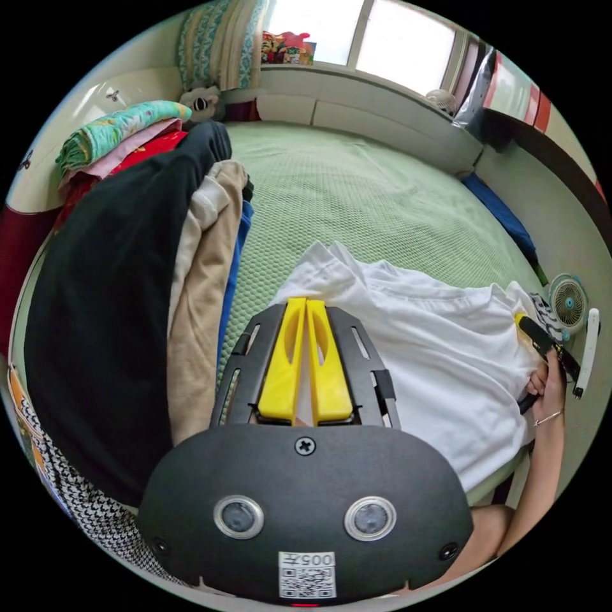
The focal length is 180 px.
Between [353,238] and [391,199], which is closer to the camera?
[353,238]

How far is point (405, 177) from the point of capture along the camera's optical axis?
1.719ft

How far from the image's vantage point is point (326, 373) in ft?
0.252

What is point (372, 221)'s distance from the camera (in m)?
0.301

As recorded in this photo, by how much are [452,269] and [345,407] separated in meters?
0.368

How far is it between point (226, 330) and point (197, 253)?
84 millimetres

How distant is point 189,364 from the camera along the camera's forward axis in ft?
0.384

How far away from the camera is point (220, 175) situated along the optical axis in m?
0.140

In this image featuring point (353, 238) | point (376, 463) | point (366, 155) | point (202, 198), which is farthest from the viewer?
point (366, 155)

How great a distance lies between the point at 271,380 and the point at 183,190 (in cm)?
14.5

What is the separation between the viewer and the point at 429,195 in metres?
0.479

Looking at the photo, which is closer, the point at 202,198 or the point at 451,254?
the point at 202,198

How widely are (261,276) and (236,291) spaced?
36 mm

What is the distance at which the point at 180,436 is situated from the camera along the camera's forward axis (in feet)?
0.316

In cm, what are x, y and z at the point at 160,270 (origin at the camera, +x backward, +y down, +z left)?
(-9.2, -2.6, 9.8)

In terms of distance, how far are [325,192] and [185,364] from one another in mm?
379

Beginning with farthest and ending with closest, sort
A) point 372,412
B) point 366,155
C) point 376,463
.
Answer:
point 366,155 → point 372,412 → point 376,463

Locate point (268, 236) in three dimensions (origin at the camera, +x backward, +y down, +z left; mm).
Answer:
(-243, -108, 59)

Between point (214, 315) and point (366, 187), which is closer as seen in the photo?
point (214, 315)

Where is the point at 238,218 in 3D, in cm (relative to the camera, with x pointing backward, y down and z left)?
(-15.7, -9.1, 7.0)

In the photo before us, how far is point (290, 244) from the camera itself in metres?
0.245

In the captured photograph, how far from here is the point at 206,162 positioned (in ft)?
0.383

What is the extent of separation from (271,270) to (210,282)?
3.65 inches
